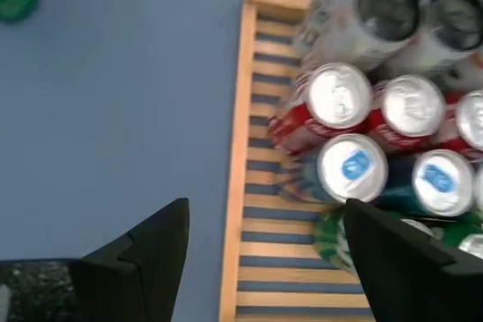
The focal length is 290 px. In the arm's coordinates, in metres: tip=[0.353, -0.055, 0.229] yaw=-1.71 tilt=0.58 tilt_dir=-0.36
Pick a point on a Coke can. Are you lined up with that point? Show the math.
Coke can: pixel (474, 132)
Where the gripper would land: (221, 219)
Offset right in the picture ≈ 0.205 m
Offset up in the picture ≈ 0.072 m
Picture right, in the arm's axes = (cos(yaw), sin(yaw)) = (cos(-1.71), sin(-1.71)) = (-0.139, -0.990)
Picture up, in the arm's axes = (-sin(yaw), cos(yaw)) = (0.990, -0.139)
Move = offset right × picture right + offset up × picture up = 0.205 × (-0.139, -0.990) + 0.072 × (0.990, -0.139) = (0.043, -0.213) m
Target = tip + move = (0.353, -0.055) + (0.043, -0.213) = (0.396, -0.268) m
Length of the move = √(0.043² + (-0.213)²) = 0.217 m
Lined up (within 0.02 m)? 0.217 ≥ 0.02, so no
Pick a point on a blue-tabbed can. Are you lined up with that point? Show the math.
Blue-tabbed can: pixel (339, 174)
Where the gripper would land: (221, 219)
Offset right in the picture ≈ 0.074 m
Offset up in the picture ≈ 0.031 m
Picture right, in the arm's axes = (cos(yaw), sin(yaw)) = (cos(-1.71), sin(-1.71)) = (-0.139, -0.990)
Picture up, in the arm's axes = (-sin(yaw), cos(yaw)) = (0.990, -0.139)
Move = offset right × picture right + offset up × picture up = 0.074 × (-0.139, -0.990) + 0.031 × (0.990, -0.139) = (0.020, -0.078) m
Target = tip + move = (0.353, -0.055) + (0.020, -0.078) = (0.373, -0.133) m
Length of the move = √(0.020² + (-0.078)²) = 0.081 m
Lined up (within 0.02 m)? 0.081 ≥ 0.02, so no
